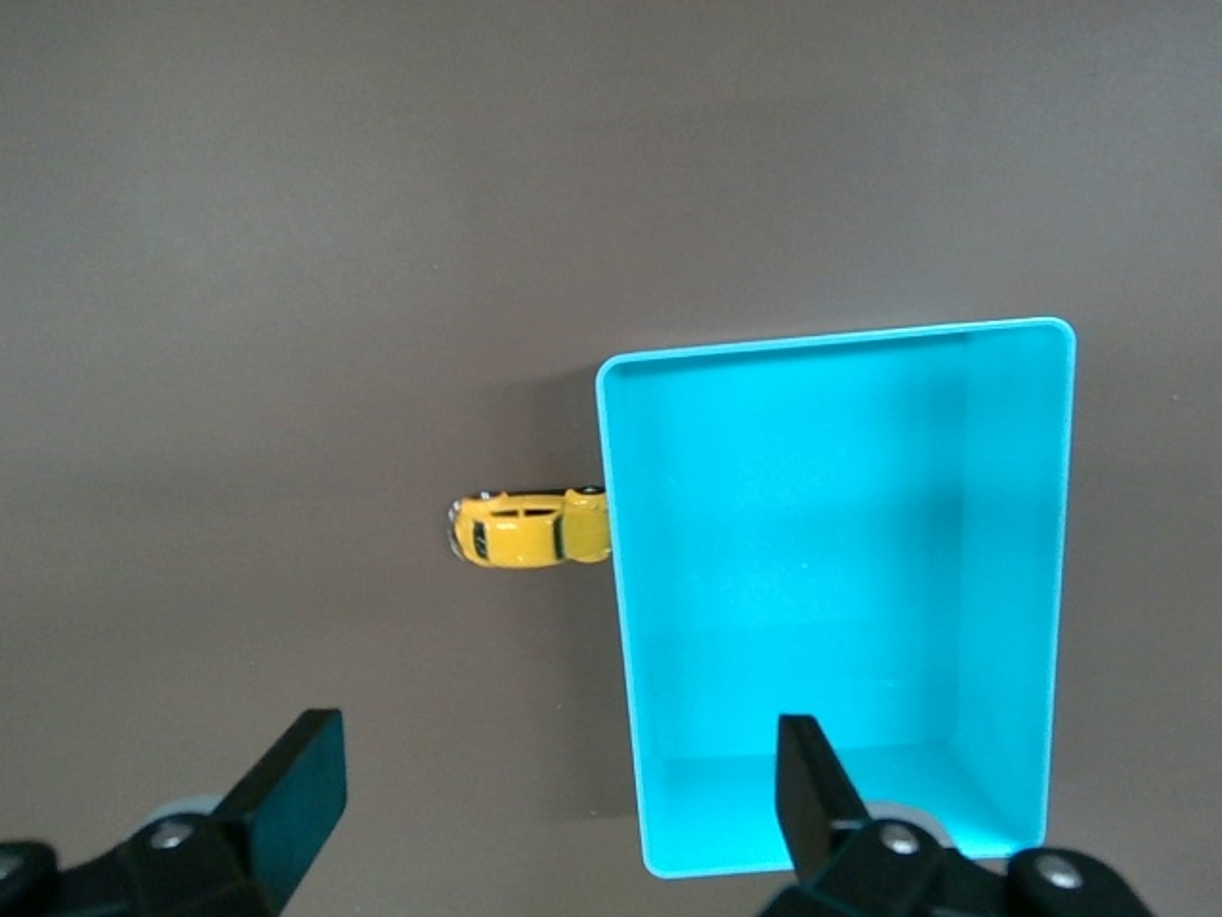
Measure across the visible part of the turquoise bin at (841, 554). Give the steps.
Real span ≈ 26.8 cm
Edges: (620, 620), (1061, 585)
Span in pixels = √((1061 − 620)² + (620 − 585)²) = 442 px
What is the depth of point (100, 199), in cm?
45.9
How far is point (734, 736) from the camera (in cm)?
53.5
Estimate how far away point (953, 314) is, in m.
0.461
